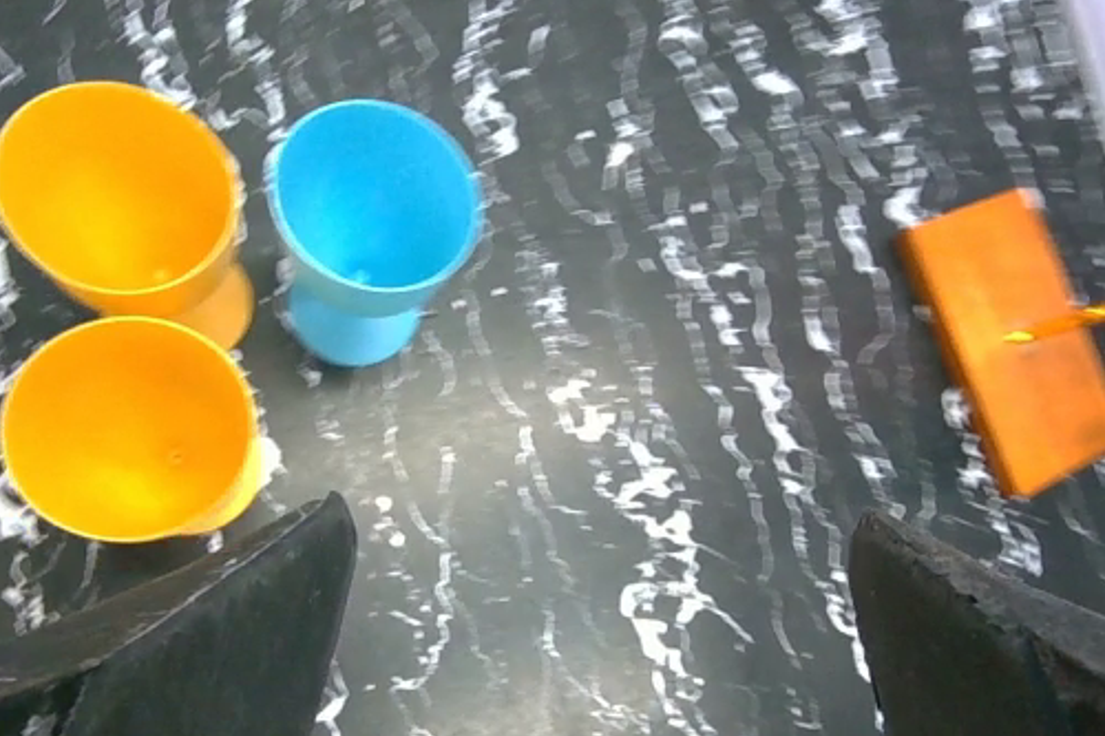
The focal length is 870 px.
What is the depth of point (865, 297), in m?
0.62
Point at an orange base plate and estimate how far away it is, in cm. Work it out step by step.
Location: (984, 264)
Endpoints: (961, 210), (1070, 471)
Apparent span = √((1070 − 961)² + (471 − 210)²) = 283 px
Physical span ≈ 20.9 cm
Depth = focal length × physical span / apparent span = 870 × 20.9 / 283 = 64.3 cm
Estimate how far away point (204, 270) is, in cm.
33.2
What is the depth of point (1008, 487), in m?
0.63
